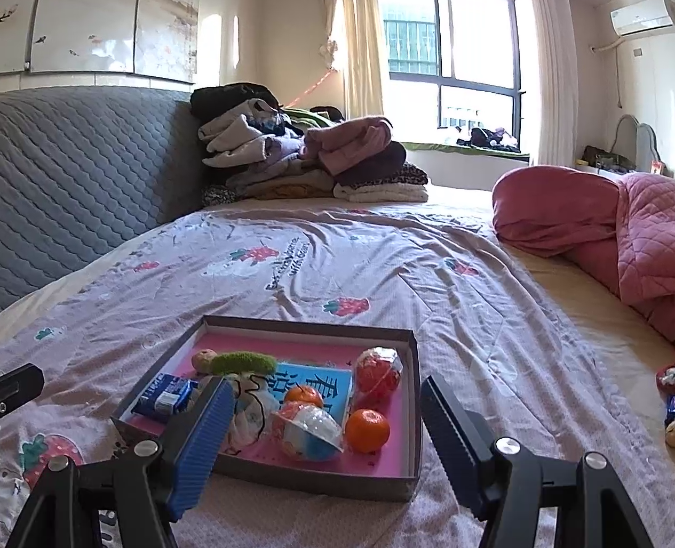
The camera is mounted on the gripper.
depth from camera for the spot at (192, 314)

491mm

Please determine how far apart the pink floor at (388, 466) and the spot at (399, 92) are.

3536mm

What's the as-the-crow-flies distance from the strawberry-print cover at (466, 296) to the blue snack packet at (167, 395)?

479mm

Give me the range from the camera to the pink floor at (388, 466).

246mm

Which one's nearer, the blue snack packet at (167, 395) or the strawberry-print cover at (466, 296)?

the blue snack packet

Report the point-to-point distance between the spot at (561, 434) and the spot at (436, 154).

2784mm

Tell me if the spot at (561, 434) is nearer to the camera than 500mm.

yes

